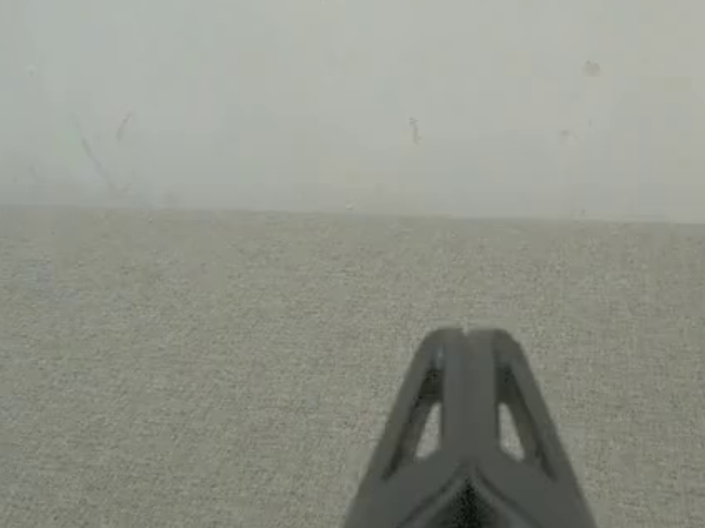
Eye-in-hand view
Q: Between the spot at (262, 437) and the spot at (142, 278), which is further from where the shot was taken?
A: the spot at (142, 278)
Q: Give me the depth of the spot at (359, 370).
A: ~35.9 centimetres
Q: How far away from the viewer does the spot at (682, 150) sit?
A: ~53.8 centimetres
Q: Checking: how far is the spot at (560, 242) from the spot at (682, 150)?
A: ~17.3 centimetres
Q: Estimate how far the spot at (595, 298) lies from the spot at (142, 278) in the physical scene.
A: ~24.3 centimetres
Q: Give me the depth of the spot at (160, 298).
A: ~44.6 centimetres
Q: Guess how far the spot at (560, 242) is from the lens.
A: ~42.5 centimetres
